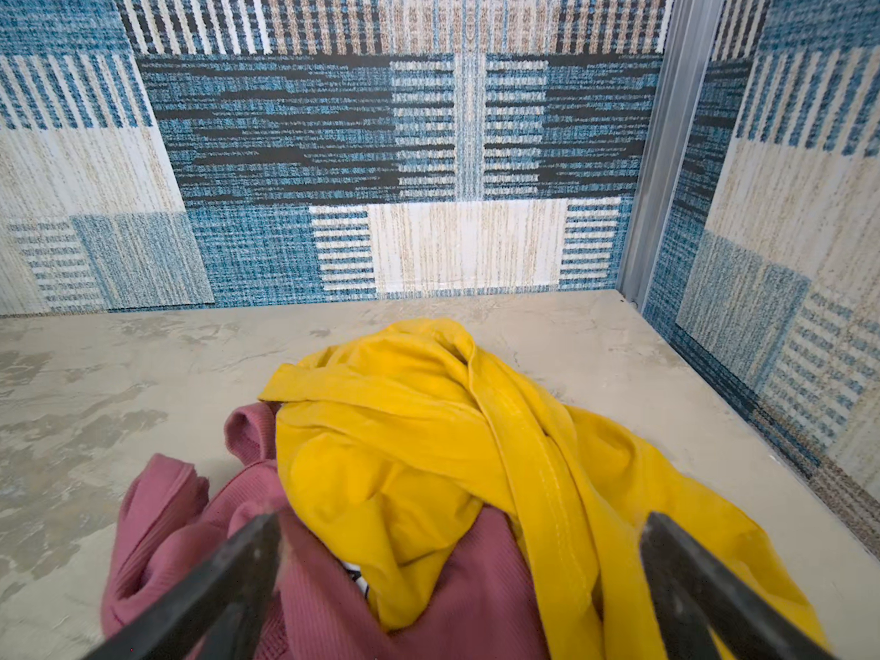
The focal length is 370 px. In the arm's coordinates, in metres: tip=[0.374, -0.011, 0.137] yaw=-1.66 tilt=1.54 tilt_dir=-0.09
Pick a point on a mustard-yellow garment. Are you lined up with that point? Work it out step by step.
Mustard-yellow garment: pixel (416, 432)
Where the gripper would land if lowered straight down: below the image
Error right in the image ≈ -0.018 m
Error up in the image ≈ 0.072 m
Image right, in the arm's axes = (cos(yaw), sin(yaw)) = (cos(-1.66), sin(-1.66)) = (-0.089, -0.996)
Image up, in the arm's axes = (-sin(yaw), cos(yaw)) = (0.996, -0.089)
Move = error right × image right + error up × image up = -0.018 × (-0.089, -0.996) + 0.072 × (0.996, -0.089) = (0.073, 0.012) m
New position = tip + move = (0.374, -0.011) + (0.073, 0.012) = (0.447, 0.001) m
Length of the move = √(0.073² + 0.012²) = 0.074 m
Lined up (within 0.02 m)? 0.074 ≥ 0.02, so no
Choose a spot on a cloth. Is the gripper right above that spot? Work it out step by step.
Cloth: pixel (479, 623)
Where the gripper would land if lowered straight down: below the image
Error right in the image ≈ 0.008 m
Error up in the image ≈ 0.017 m
Image right, in the arm's axes = (cos(yaw), sin(yaw)) = (cos(-1.66), sin(-1.66)) = (-0.089, -0.996)
Image up, in the arm's axes = (-sin(yaw), cos(yaw)) = (0.996, -0.089)
Move = error right × image right + error up × image up = 0.008 × (-0.089, -0.996) + 0.017 × (0.996, -0.089) = (0.016, -0.009) m
New position = tip + move = (0.374, -0.011) + (0.016, -0.009) = (0.390, -0.020) m
Length of the move = √(0.016² + (-0.009)²) = 0.018 m
Lined up (within 0.02 m)? 0.018 < 0.02, so yes
